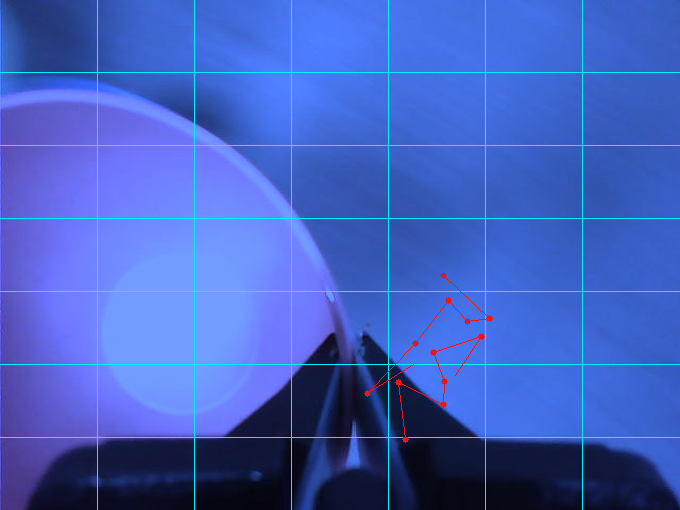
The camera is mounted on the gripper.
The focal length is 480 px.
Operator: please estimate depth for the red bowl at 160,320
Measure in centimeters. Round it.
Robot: About 19 centimetres.
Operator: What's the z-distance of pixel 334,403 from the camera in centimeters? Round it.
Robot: About 10 centimetres.
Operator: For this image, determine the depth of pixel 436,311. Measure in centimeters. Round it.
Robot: About 34 centimetres.
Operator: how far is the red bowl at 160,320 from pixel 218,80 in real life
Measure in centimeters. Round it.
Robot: About 21 centimetres.
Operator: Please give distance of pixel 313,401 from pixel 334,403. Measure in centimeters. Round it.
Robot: About 1 centimetre.
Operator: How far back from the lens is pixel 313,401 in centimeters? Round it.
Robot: About 9 centimetres.
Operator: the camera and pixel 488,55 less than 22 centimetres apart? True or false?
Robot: False.
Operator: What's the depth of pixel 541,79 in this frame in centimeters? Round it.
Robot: About 35 centimetres.
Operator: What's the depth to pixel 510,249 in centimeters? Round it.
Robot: About 34 centimetres.
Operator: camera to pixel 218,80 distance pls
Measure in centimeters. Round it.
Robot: About 34 centimetres.
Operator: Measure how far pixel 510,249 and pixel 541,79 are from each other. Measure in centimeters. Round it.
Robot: About 13 centimetres.
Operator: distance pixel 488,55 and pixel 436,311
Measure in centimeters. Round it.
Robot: About 19 centimetres.
